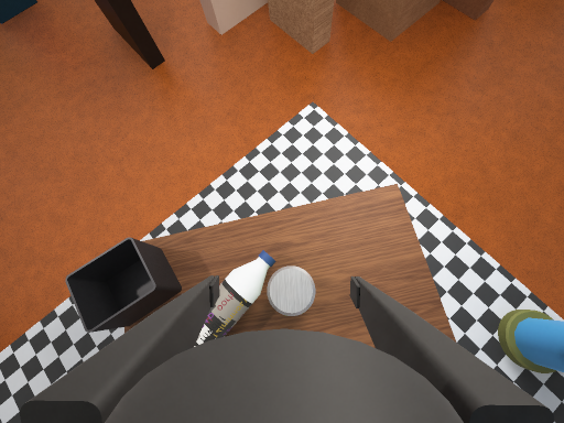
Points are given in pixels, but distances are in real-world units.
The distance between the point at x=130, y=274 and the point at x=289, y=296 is 32.4 cm.
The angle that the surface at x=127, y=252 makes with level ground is 90°.
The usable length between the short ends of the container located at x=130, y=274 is 11.0 cm.
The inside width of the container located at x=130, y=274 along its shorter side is 9.1 cm.
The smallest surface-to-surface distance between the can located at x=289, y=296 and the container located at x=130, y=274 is 16.9 cm.
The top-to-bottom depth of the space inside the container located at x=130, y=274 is 9.2 cm.
